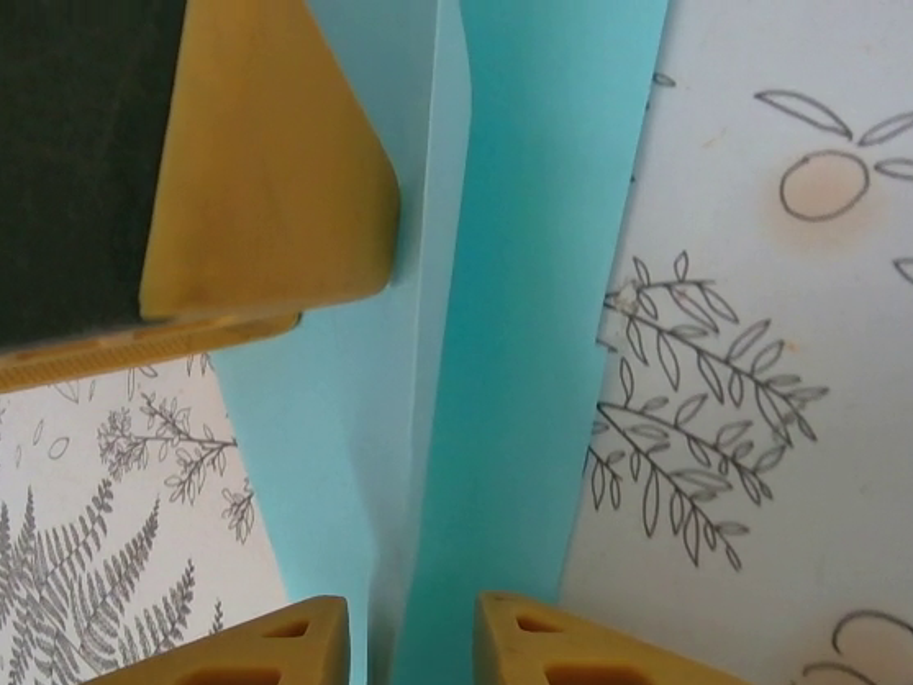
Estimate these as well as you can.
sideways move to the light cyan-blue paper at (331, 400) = left by 1.4 centimeters
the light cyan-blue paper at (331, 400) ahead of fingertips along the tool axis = 3.7 centimeters
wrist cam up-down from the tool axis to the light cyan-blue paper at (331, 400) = up by 1.8 centimeters
